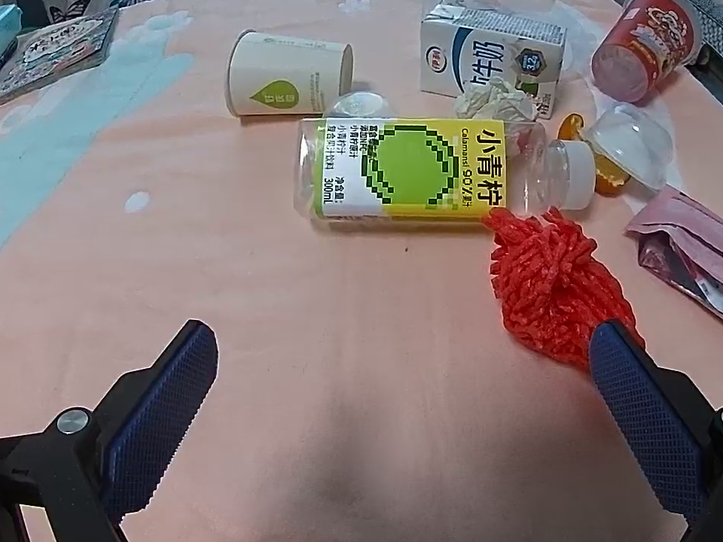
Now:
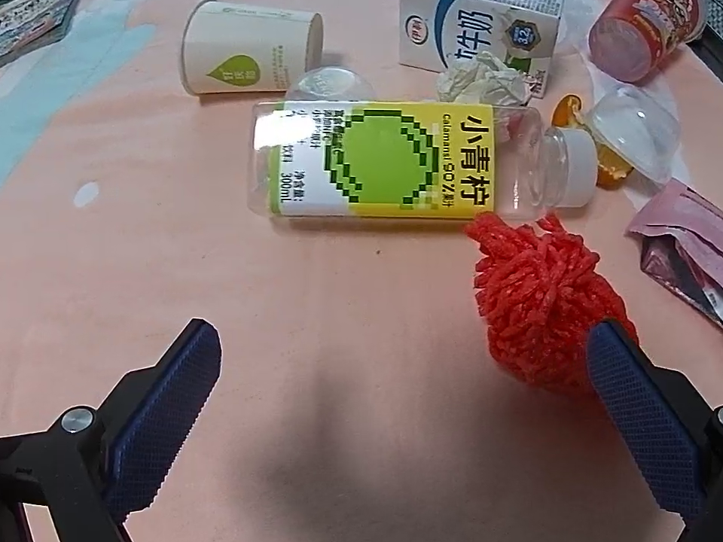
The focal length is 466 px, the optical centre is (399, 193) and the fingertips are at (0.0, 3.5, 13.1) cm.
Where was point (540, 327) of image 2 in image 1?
[546, 296]
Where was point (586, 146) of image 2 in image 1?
[585, 154]
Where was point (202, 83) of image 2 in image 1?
[245, 106]
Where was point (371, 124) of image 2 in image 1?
[401, 137]
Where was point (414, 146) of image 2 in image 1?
[438, 156]
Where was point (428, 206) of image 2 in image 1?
[450, 206]
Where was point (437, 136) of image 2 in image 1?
[457, 147]
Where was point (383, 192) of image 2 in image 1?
[412, 194]
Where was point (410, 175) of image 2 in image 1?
[435, 180]
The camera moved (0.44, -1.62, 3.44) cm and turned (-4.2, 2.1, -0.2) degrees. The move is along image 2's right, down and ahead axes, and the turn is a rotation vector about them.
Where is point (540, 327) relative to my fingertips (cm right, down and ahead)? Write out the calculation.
Match in image 1: (546, 296)
Lens distortion: small
With the camera's turn undone = (546, 296) rotated by (4.2, -2.1, 0.2) degrees = (525, 260)
Disparity in y = 260 - 327 = -67 px
Pixels from centre = 260 - 193 = 67 px
Depth = (focal length · move down - pixels from centre · move ahead) / disparity = (466 · (-1.62) - 67 · 3.44) / (-67) = (-754.92 - 230.48) / (-67) = -985.4 / (-67) = 14.7 cm
Right of the camera ≈ 4.8 cm
Down from the camera ≈ 4.5 cm
Offset = (right, down, depth) - fingertips = (4.8, 4.5, 14.7) - (0.0, 3.5, 13.1) = (4.8, 1.0, 1.6) cm
Would closing now pinch that exact spot? maybe
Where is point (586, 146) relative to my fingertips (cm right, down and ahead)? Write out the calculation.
Match in image 1: (585, 154)
Lens distortion: small
With the camera's turn undone = (585, 154) rotated by (4.2, -2.1, 0.2) degrees = (567, 121)
Disparity in y = 121 - 146 = -25 px
Pixels from centre = 121 - 193 = -72 px
Depth = (focal length · move down - pixels from centre · move ahead) / disparity = (466 · (-1.62) - (-72) · 3.44) / (-25) = (-754.92 - (-247.68)) / (-25) = -507.24 / (-25) = 20.3 cm
Right of the camera ≈ 8.7 cm
Down from the camera ≈ -2.2 cm
Offset = (right, down, depth) - fingertips = (8.7, -2.2, 20.3) - (0.0, 3.5, 13.1) = (8.7, -5.7, 7.2) cm
Would closing now pinch that exact spot? no
